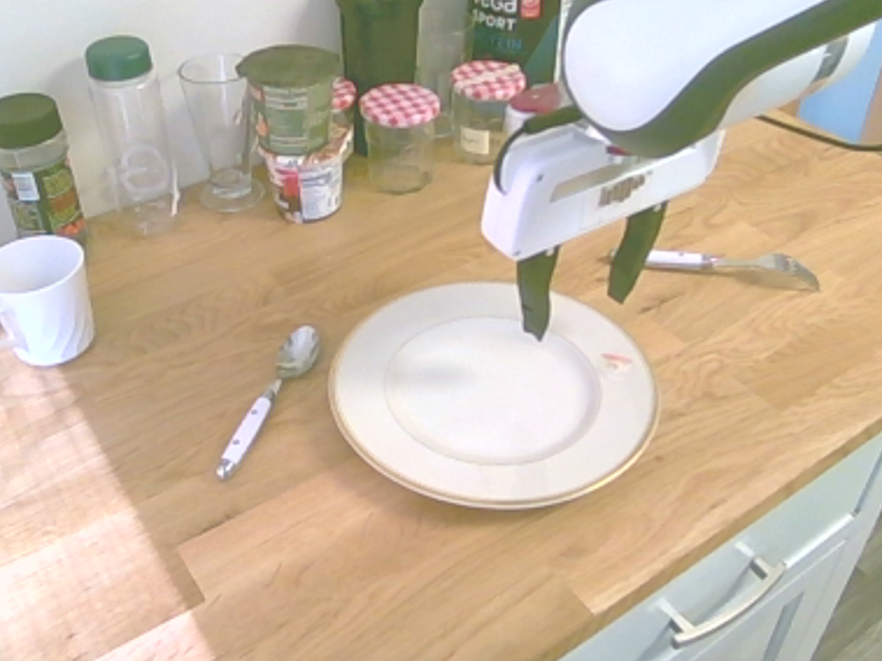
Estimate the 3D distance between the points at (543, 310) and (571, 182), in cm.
11.3
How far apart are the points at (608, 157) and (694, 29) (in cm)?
20.0
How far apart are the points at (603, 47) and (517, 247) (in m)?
0.19
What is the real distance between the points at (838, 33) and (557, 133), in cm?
23.2
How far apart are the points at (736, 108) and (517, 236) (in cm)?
19.0
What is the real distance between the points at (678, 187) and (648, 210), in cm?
2.7
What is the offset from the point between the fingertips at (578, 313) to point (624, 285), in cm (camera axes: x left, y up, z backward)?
-3.8, 2.2, -0.2
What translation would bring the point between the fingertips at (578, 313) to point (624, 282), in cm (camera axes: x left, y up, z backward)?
-3.7, 2.4, -0.2
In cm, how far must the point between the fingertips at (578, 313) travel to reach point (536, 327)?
5.1
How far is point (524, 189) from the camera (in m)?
0.58
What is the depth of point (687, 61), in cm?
41.6
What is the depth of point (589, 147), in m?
0.60
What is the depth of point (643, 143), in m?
0.45
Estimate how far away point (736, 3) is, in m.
0.39
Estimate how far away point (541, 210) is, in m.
0.60
